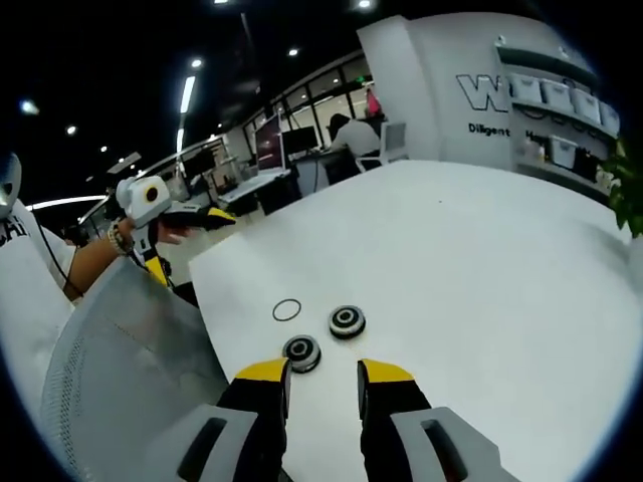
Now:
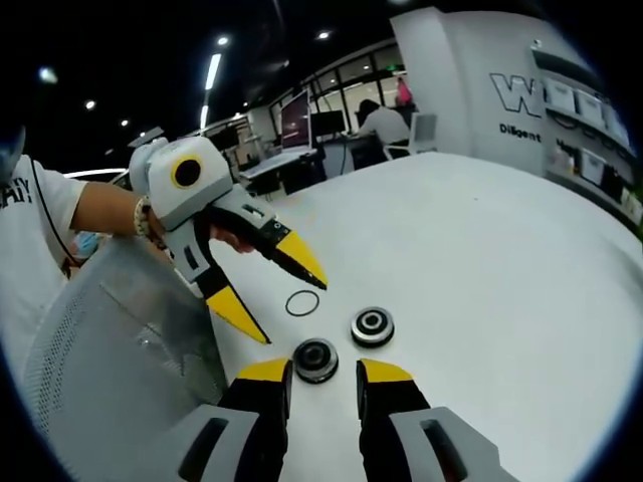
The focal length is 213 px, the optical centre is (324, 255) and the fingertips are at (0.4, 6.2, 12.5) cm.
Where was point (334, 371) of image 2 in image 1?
[318, 361]
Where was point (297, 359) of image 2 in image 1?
[286, 353]
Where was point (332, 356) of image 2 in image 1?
[314, 349]
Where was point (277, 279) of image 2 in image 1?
[263, 292]
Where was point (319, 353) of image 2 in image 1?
[304, 347]
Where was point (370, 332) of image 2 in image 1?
[344, 326]
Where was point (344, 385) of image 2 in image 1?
[329, 374]
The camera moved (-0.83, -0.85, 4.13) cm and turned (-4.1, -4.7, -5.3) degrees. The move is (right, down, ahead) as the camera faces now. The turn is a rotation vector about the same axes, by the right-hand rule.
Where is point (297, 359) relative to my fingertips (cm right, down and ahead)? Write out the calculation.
In image 1: (286, 353)
Lens distortion: small
Without the rotation = (286, 353) rotated by (4.1, 4.7, 5.3) degrees = (297, 331)
Shift in y = 331 - 359 = -28 px
Pixels from centre = 331 - 255 = 76 px
Depth = (focal length × move down - pixels from centre × move ahead) / shift = (213 × (-0.85) - 76 × 4.13) / (-28) = (-181.05 - 313.88) / (-28) = -494.93 / (-28) = 17.7 cm
Right of the camera ≈ -2.4 cm
Down from the camera ≈ 9.6 cm
From the fingertips = (right, down, depth) - fingertips = (-2.4, 9.6, 17.7) - (0.4, 6.2, 12.5) = (-2.8, 3.4, 5.2) cm
Between the fingers? no
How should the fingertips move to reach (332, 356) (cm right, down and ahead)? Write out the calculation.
In image 1: (314, 349)
Lens distortion: too large to triangulate
Depth ≈ 17.5 cm
Right of the camera ≈ 0.7 cm
Down from the camera ≈ 9.1 cm
From the fingertips = (right, down, depth) - fingertips = (0.7, 9.1, 17.5) - (0.4, 6.2, 12.5) = (0.3, 2.9, 5.0) cm
Between the fingers? no
